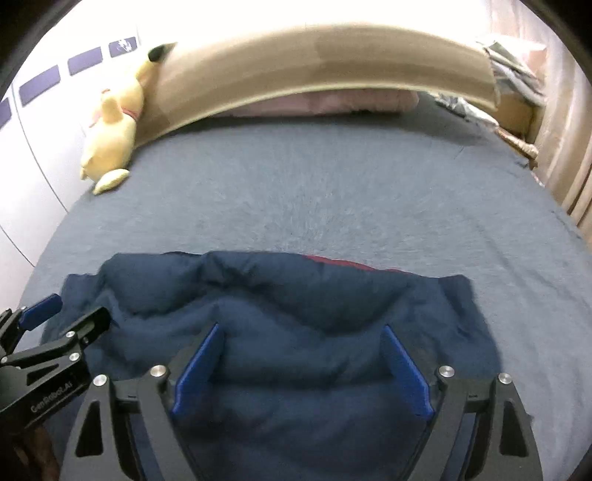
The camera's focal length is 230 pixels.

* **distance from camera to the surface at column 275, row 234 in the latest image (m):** 0.25
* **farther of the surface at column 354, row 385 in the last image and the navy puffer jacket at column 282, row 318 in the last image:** navy puffer jacket at column 282, row 318 in the last image
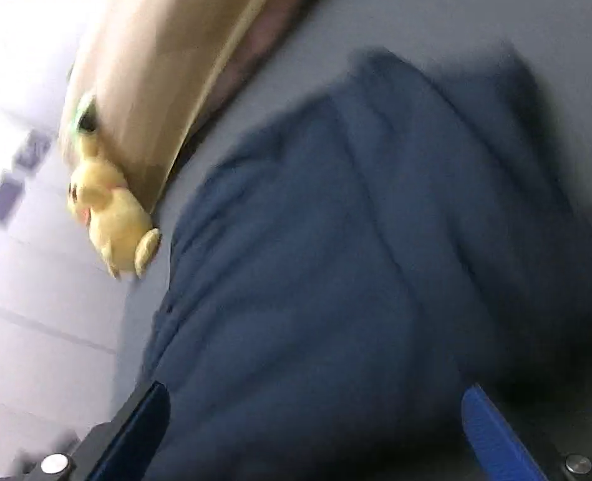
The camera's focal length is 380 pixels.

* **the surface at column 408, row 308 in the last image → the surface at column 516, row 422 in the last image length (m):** 0.07
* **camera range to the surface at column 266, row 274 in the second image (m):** 0.24
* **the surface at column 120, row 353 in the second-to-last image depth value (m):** 0.11
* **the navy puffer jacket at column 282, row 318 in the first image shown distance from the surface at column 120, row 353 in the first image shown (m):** 0.11
